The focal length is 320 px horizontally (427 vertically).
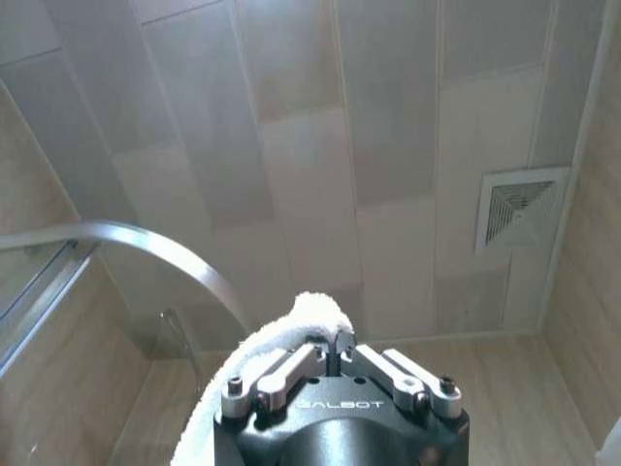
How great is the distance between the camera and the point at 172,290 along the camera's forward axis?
3.290 ft

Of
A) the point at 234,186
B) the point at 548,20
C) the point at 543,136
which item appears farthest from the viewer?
the point at 234,186

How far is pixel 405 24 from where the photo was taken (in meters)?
0.608

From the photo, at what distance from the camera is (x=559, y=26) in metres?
0.576

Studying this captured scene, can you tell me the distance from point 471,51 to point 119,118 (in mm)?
813

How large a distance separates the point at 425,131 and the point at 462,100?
0.086 m

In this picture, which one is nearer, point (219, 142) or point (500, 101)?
point (500, 101)

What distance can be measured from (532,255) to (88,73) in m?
1.141

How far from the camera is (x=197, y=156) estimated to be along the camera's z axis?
79.5cm

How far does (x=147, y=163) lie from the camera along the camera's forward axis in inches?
32.38

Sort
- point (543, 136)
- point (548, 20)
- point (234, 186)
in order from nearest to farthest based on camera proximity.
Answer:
point (548, 20)
point (543, 136)
point (234, 186)

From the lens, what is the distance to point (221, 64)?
0.674 m

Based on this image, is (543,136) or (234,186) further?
(234,186)

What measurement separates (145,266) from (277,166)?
1.770 ft

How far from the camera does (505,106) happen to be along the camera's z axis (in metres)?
0.653

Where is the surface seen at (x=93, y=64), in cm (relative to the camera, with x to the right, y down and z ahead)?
(-50.7, -30.4, 71.6)

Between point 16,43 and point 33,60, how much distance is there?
0.040 metres

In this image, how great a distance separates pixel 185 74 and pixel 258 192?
26.5cm

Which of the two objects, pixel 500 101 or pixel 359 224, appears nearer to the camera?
pixel 500 101

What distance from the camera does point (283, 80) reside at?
2.220 ft

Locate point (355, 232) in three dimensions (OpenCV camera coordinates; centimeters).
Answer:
(11.5, -1.4, 84.1)

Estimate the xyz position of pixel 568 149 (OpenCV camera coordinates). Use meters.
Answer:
(0.554, -0.147, 0.670)

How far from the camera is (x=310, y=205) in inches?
32.23
